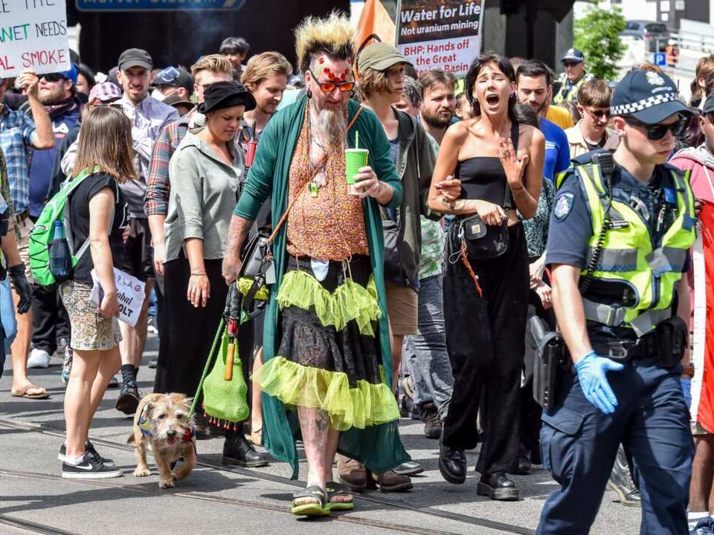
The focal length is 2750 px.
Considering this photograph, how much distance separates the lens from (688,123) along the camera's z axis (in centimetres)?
966

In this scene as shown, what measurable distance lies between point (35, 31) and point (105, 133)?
191 inches

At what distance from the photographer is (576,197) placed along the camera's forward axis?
30.6ft

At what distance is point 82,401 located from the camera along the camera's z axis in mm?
14154

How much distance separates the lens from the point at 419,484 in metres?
14.0

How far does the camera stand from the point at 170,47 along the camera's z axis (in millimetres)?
39138

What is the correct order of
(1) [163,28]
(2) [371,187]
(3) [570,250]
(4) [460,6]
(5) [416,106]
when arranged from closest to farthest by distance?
(3) [570,250] < (2) [371,187] < (5) [416,106] < (4) [460,6] < (1) [163,28]

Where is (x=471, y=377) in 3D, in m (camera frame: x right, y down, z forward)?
(0.56, 0.53, 13.42)

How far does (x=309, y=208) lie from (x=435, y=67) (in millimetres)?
9910

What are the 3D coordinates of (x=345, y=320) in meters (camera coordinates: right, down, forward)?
(-0.05, 0.24, 12.48)

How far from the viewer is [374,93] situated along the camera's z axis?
14126 millimetres

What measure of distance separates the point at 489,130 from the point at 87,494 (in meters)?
2.65

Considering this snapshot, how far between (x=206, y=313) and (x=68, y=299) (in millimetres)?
1085

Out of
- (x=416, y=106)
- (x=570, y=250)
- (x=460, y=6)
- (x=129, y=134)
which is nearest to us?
(x=570, y=250)

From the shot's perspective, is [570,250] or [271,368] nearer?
[570,250]

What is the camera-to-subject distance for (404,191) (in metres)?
14.1

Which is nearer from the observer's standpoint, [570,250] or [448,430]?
[570,250]

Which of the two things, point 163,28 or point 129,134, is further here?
point 163,28

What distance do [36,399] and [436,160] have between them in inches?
226

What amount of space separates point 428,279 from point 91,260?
8.49ft

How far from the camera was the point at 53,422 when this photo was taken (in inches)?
677

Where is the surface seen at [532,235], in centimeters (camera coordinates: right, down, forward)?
(93, -17, 1466)

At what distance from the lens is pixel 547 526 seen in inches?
367
